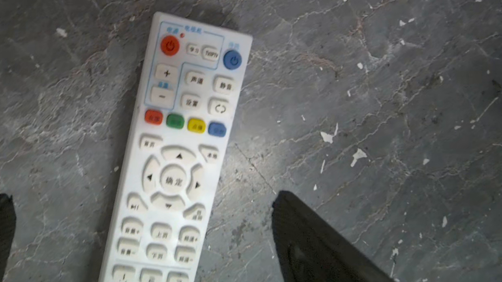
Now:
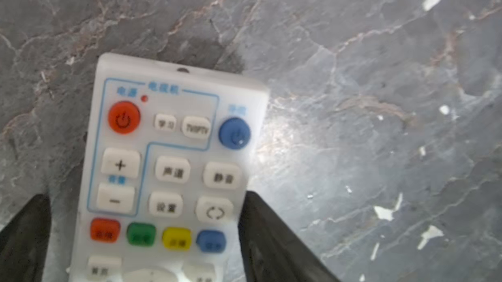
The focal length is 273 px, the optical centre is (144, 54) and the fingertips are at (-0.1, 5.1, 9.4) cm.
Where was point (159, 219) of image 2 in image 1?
[186, 111]
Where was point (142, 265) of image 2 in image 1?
[175, 142]
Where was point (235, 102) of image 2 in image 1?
[233, 41]
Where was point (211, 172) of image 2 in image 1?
[218, 82]
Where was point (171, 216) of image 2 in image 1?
[194, 109]
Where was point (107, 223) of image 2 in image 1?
[155, 113]
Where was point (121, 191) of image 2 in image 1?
[166, 90]
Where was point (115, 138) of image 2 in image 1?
[164, 57]
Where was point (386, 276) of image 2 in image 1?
[331, 186]
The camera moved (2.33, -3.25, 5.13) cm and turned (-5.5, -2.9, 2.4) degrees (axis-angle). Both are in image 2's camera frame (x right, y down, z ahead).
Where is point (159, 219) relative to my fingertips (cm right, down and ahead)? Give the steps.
In image 1: (186, 111)
Lens distortion: small
Corrected for the turn = (186, 111) rotated by (5.5, 2.9, -2.4) degrees = (201, 82)
Parallax in y = 82 - 219 = -137 px
Pixels from centre = 82 - 54 = 28 px
Depth = (focal length · move down - pixels from centre · move ahead) / parallax = (273 · (-3.25) - 28 · 5.13) / (-137) = (-887.25 - 143.64) / (-137) = -1030.89 / (-137) = 7.5 cm
Right of the camera ≈ 0.4 cm
Down from the camera ≈ 4.3 cm
Offset = (right, down, depth) - fingertips = (0.4, 4.3, 7.5) - (-0.1, 5.1, 9.4) = (0.5, -0.8, -1.9) cm
If I closed now, would that point be between the fingertips? maybe
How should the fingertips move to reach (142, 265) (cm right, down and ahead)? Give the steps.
In image 1: (175, 142)
Lens distortion: small
Corrected for the turn = (175, 142) rotated by (5.5, 2.9, -2.4) degrees = (191, 113)
Parallax in y = 113 - 265 = -152 px
Pixels from centre = 113 - 54 = 59 px
Depth = (focal length · move down - pixels from centre · move ahead) / parallax = (273 · (-3.25) - 59 · 5.13) / (-152) = (-887.25 - 302.67) / (-152) = -1189.92 / (-152) = 7.8 cm
Right of the camera ≈ 0.0 cm
Down from the camera ≈ 5.7 cm
Offset = (right, down, depth) - fingertips = (0.0, 5.7, 7.8) - (-0.1, 5.1, 9.4) = (0.1, 0.6, -1.6) cm
If I closed now, would that point be between the fingertips? yes
